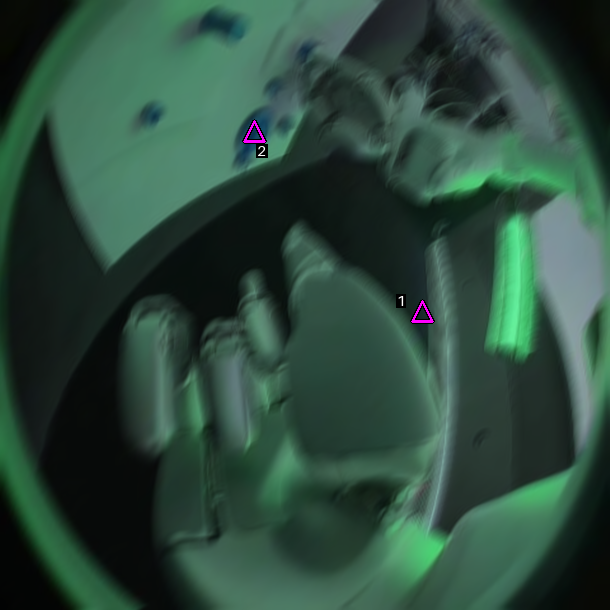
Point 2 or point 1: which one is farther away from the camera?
point 1
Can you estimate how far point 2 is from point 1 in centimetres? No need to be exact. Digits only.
212
